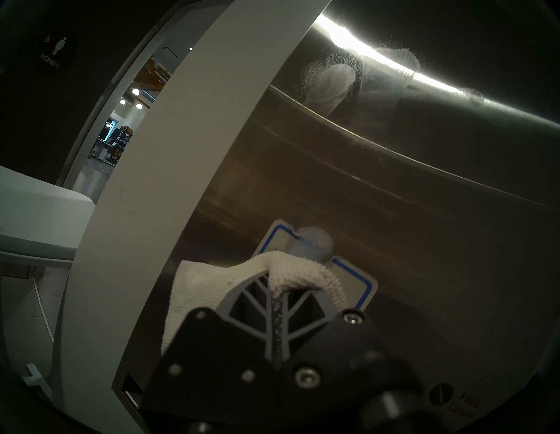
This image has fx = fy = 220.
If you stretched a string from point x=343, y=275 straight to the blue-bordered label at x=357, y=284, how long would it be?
1.1 centimetres
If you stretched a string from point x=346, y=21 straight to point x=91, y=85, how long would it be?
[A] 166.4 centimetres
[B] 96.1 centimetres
[A] 166.4 centimetres
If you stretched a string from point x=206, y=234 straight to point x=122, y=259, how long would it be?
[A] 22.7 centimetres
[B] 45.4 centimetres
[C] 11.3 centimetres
[A] 22.7 centimetres
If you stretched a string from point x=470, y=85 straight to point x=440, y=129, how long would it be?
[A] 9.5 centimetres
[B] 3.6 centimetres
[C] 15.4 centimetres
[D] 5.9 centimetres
[D] 5.9 centimetres
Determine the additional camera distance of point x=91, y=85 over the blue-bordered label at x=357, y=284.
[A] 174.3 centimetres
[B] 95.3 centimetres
[B] 95.3 centimetres
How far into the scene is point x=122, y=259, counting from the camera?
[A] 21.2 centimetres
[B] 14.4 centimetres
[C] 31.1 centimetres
[C] 31.1 centimetres
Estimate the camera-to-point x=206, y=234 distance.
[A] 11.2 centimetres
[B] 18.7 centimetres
[B] 18.7 centimetres
